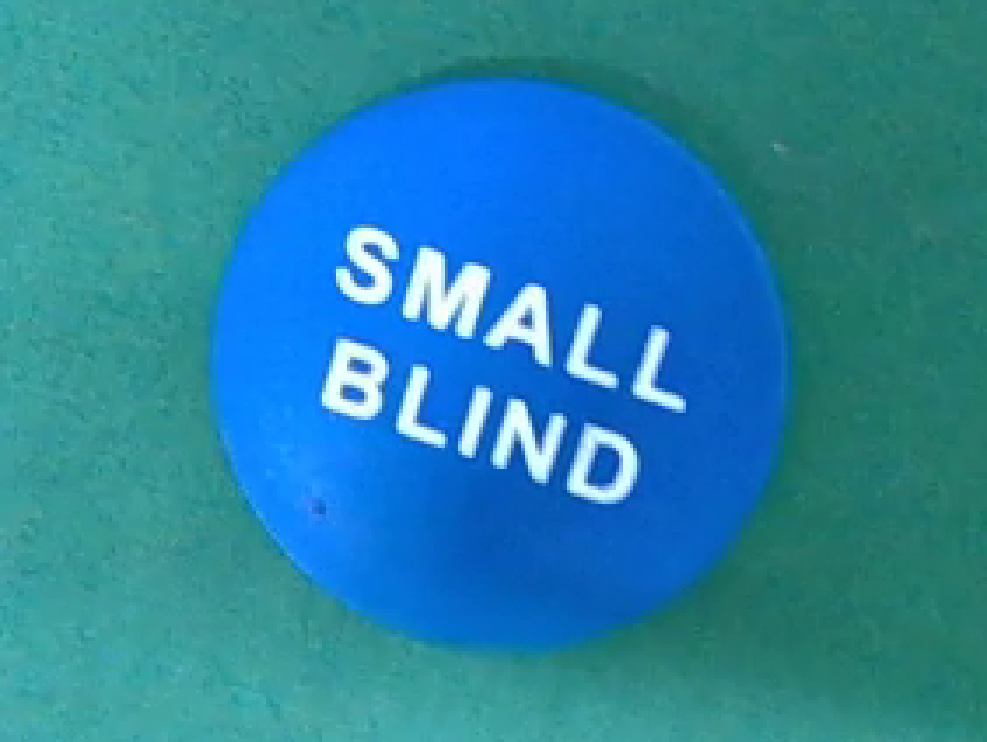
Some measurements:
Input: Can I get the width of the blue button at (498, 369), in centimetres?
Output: 4.8 cm
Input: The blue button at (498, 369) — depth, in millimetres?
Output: 114 mm
